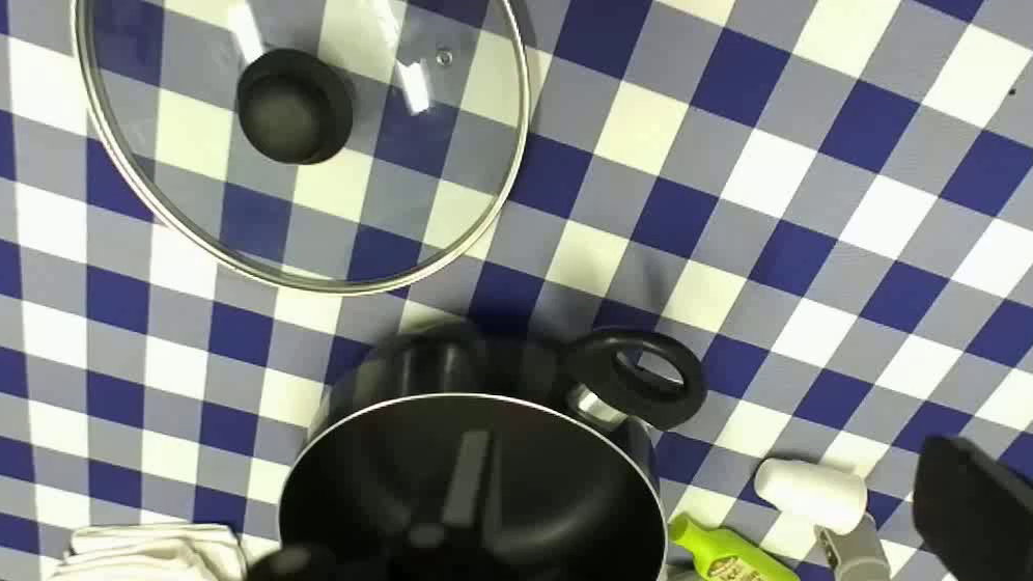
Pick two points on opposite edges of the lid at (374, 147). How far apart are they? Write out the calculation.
Real size: about 23.9 cm
Opposite edges: (106, 147), (522, 147)
Size in the image = 522 - 106 = 416 px
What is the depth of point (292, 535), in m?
0.488
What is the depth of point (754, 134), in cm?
43.1
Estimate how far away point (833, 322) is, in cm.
50.0
